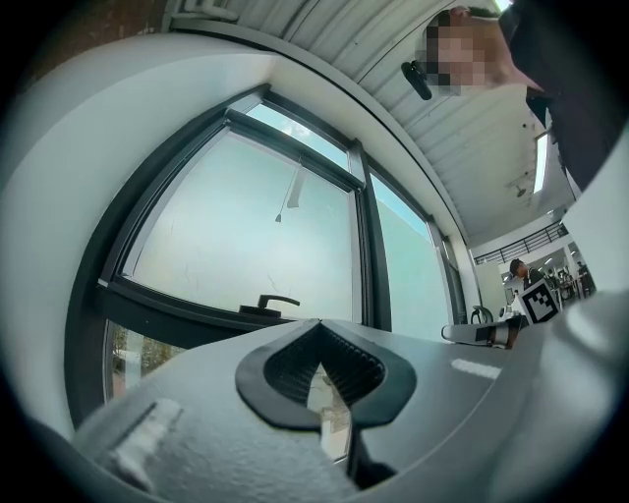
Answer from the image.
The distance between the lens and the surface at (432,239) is 1757 millimetres.
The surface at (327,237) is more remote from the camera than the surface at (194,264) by 311 millimetres.
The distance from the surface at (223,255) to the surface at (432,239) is 2347 millimetres.
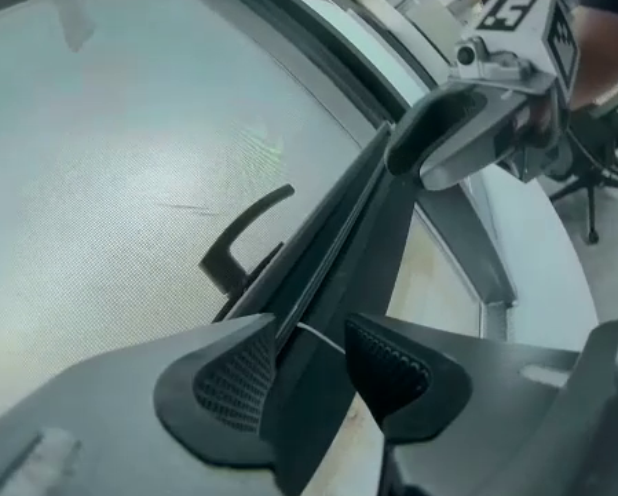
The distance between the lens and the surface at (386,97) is 329 millimetres.
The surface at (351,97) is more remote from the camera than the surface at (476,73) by 231 millimetres.
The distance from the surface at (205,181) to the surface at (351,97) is 329 millimetres.
